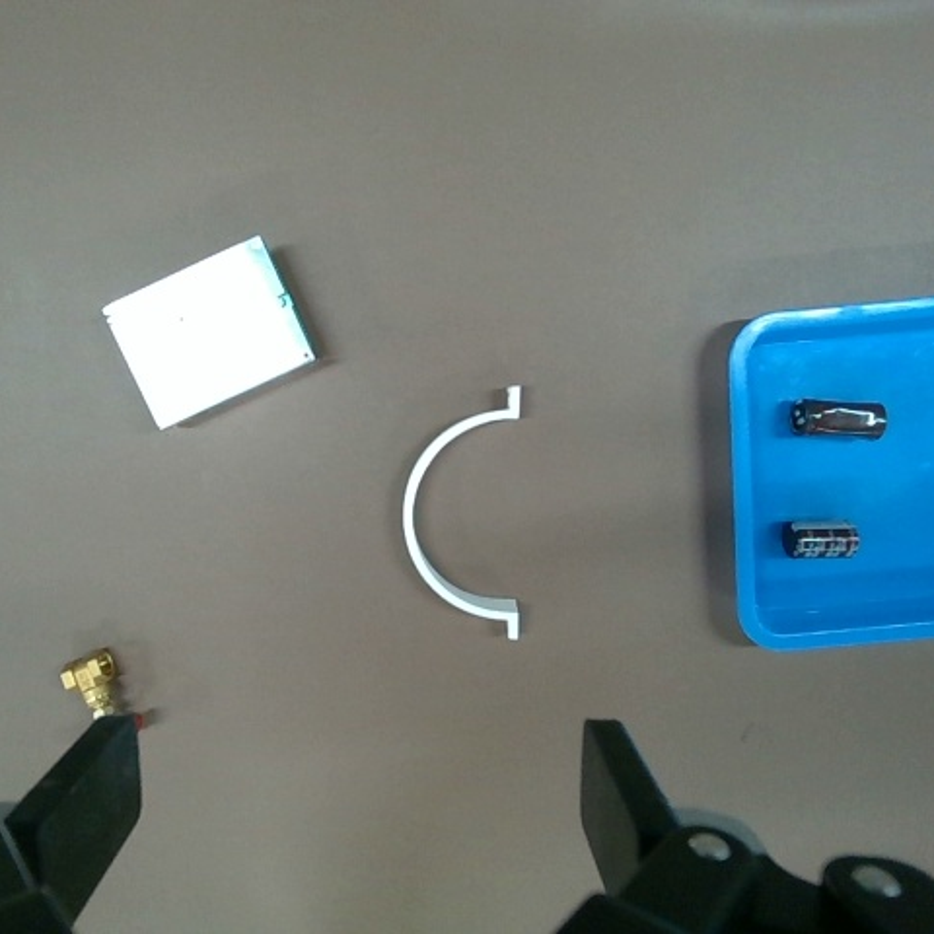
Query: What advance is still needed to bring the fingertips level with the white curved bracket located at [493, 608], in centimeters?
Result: 43.0 cm
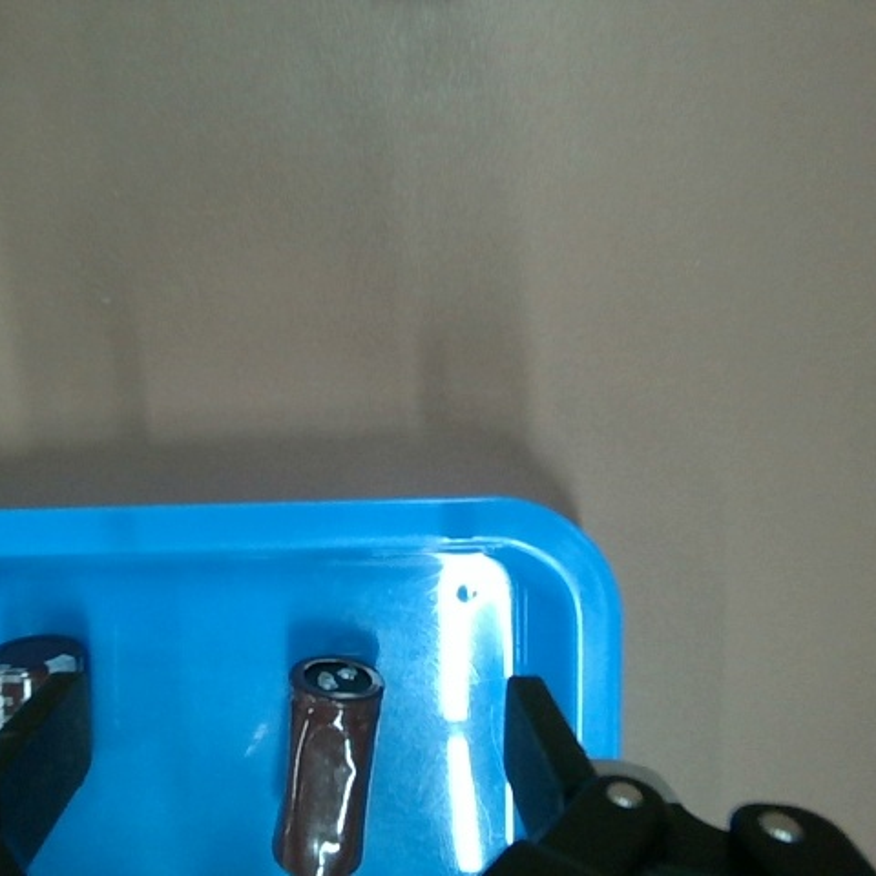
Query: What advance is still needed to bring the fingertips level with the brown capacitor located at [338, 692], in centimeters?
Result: 4.1 cm
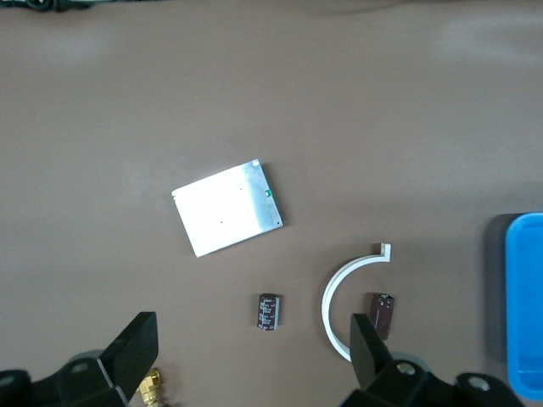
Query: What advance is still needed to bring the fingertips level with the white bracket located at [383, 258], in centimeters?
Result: 29.6 cm
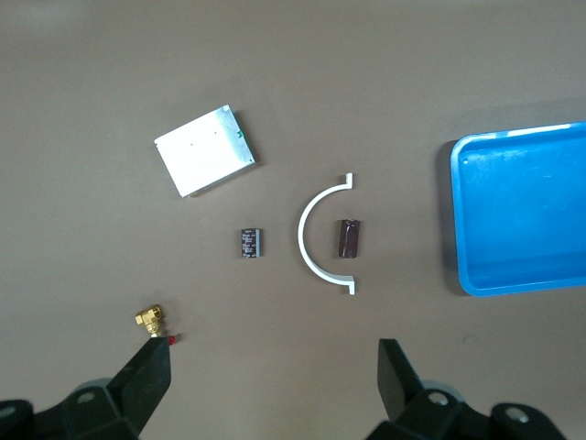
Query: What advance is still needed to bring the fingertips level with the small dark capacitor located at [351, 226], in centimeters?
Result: 41.3 cm
